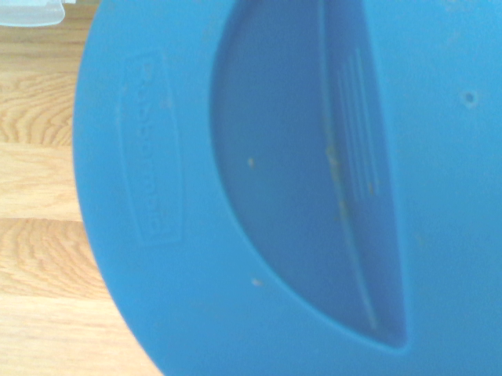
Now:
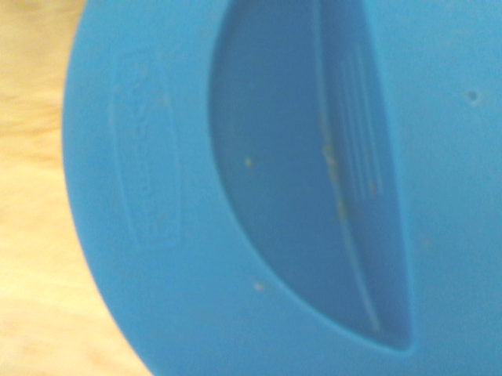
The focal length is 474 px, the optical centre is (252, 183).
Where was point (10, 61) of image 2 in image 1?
out of view
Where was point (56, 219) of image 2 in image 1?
[1, 348]
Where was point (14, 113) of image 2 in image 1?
out of view
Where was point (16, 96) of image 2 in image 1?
out of view
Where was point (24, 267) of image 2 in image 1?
out of view
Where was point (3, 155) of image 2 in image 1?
out of view
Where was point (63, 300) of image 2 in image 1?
out of view
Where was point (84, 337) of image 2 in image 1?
out of view
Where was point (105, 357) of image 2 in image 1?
out of view
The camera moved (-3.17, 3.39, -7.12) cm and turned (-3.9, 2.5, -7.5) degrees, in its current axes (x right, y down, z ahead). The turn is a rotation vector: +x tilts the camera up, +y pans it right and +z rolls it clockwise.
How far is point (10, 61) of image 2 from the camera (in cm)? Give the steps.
Match in image 1: out of view, so can't triangulate
Depth by eye ≈ 38.2 cm
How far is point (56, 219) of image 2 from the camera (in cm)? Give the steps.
Match in image 1: (1, 348)
Lens distortion: small
Without the rotation = (1, 348) rotated by (3.9, -2.5, 7.5) degrees = (-39, 281)
Parallax in x = -39 − 56 = -95 px
Pixels from centre = -39 − 252 = -291 px
Depth = (focal length × move right − pixels from centre × move ahead) / parallax = (474 × (-3.17) − (-291) × (-7.12)) / (-95) = (-1502.58 − 2071.92) / (-95) = -3574.5 / (-95) = 37.6 cm
